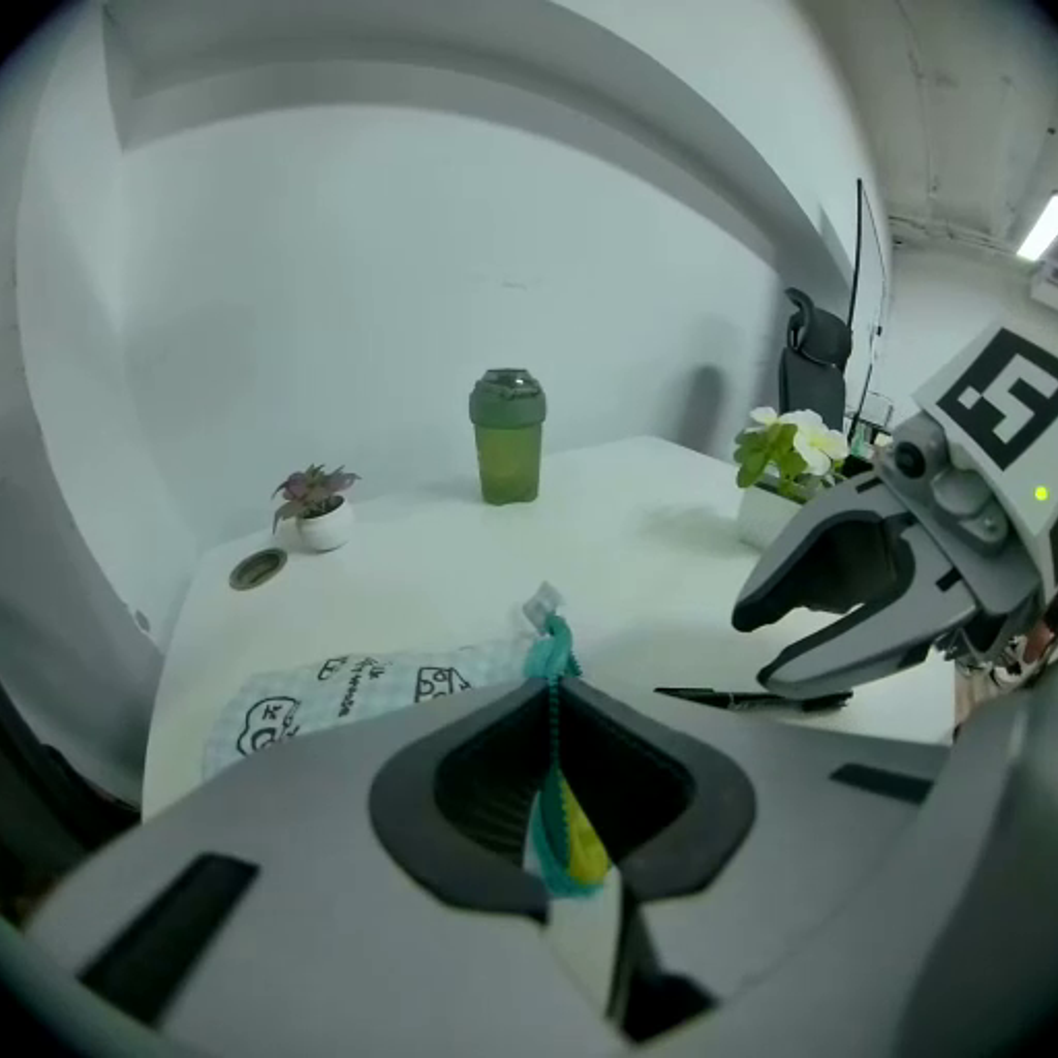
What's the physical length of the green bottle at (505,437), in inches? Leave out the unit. 6
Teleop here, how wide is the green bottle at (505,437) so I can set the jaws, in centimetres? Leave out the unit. 7
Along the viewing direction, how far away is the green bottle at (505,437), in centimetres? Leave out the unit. 33
